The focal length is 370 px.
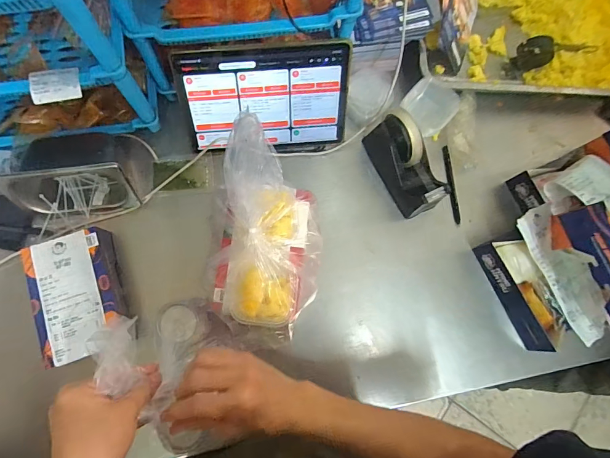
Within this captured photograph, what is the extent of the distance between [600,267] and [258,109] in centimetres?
50.7

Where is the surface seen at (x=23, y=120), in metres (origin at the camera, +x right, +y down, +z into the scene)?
(-0.441, -0.169, 0.551)

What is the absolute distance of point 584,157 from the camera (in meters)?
0.585

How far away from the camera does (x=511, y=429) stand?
1.426m

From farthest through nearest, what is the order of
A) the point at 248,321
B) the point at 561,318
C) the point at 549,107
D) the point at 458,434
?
the point at 549,107
the point at 561,318
the point at 248,321
the point at 458,434

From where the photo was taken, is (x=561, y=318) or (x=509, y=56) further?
(x=509, y=56)

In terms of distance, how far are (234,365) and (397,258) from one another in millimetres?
359

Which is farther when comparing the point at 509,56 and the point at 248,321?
the point at 509,56

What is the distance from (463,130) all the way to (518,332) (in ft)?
1.095

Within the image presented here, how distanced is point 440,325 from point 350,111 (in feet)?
1.276

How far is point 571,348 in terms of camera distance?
22.39 inches

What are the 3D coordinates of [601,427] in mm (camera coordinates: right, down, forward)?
(1102, 742, 1460)

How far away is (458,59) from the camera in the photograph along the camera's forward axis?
654 mm

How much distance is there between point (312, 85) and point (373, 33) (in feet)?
0.443

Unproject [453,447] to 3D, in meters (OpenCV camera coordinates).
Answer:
(0.144, 0.215, 0.374)

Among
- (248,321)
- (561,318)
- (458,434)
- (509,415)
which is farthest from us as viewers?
(509,415)

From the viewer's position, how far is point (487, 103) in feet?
2.086

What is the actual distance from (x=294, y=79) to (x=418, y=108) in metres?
0.224

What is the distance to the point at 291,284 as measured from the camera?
0.441 meters

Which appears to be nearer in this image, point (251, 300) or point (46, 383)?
point (251, 300)

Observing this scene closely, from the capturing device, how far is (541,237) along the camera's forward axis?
0.576 metres

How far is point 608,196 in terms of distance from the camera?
1.783 feet

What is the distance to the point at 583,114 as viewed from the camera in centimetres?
67.0
